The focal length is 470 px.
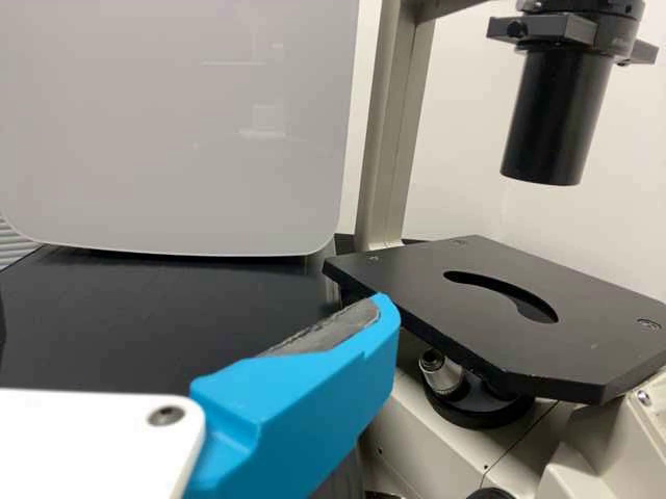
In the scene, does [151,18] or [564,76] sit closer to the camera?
[564,76]

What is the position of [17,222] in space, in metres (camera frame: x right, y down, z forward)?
(-0.323, -0.027, 0.483)

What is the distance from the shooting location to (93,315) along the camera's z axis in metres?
0.401

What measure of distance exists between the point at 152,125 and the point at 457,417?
1.205ft

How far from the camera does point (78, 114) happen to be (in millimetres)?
440

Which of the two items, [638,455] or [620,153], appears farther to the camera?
[620,153]

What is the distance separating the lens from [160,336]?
0.378 m

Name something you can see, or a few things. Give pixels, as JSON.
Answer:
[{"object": "microscope stage", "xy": [500, 313]}]

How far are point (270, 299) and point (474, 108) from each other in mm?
614

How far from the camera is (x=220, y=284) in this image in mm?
470

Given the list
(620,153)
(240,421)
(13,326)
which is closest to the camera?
(240,421)

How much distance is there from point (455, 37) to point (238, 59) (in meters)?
0.538

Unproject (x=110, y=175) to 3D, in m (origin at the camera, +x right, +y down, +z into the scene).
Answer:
(-0.218, -0.072, 0.463)

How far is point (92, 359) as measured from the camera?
1.135ft

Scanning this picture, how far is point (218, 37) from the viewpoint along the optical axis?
1.363 feet

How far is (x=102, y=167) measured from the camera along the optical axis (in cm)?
46.0

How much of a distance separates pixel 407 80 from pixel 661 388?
31.3cm

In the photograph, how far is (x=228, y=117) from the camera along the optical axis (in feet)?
1.450
